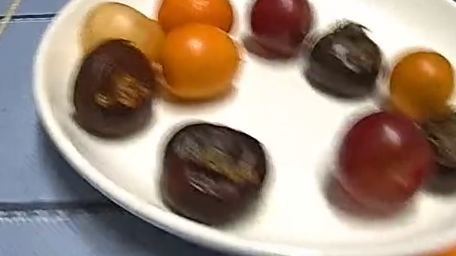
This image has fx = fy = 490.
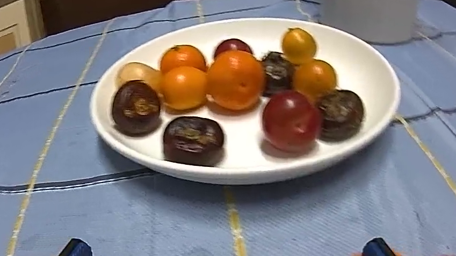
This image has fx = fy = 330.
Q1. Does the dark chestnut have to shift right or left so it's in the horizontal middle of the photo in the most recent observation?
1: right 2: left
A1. 1

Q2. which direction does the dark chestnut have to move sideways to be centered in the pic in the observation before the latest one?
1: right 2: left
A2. 2

